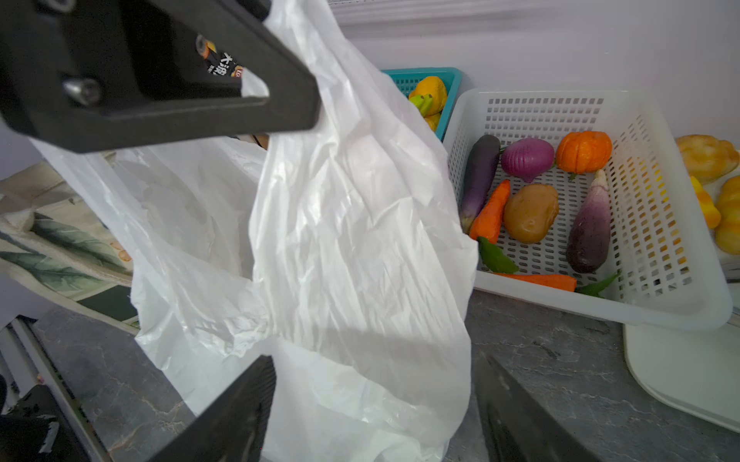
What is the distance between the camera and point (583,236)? About 326 mm.
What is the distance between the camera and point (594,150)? About 378 mm.
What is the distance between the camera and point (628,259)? About 310 mm.
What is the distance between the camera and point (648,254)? About 286 mm.
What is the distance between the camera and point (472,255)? About 114 mm.
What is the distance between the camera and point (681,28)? About 342 mm.
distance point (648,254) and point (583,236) About 59 mm.
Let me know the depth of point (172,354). About 165 mm.
